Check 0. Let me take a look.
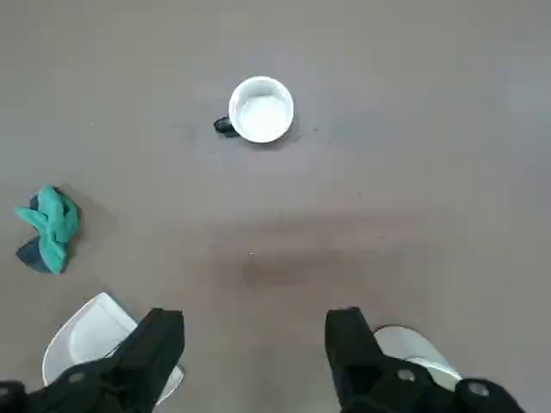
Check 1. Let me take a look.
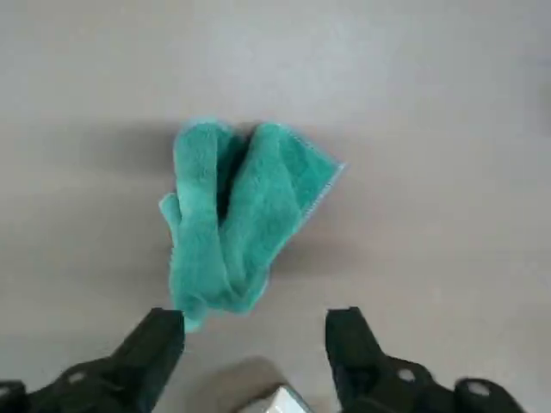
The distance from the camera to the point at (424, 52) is twenty-three centimetres.
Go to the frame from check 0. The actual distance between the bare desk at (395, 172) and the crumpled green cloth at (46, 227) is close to sixty centimetres.
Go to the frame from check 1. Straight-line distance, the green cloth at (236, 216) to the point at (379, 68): fifteen centimetres.
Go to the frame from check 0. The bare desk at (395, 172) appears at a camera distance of fifty-nine centimetres.
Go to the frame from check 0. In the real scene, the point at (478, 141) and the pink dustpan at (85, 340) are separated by eighty centimetres, point to point.
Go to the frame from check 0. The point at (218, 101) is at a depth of fifty-seven centimetres.
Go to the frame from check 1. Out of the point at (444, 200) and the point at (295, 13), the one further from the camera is the point at (444, 200).
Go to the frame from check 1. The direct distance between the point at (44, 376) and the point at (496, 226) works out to forty-two centimetres.
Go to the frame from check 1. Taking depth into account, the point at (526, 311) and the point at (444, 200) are fourteen centimetres apart.
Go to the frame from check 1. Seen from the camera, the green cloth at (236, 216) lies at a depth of twenty-two centimetres.
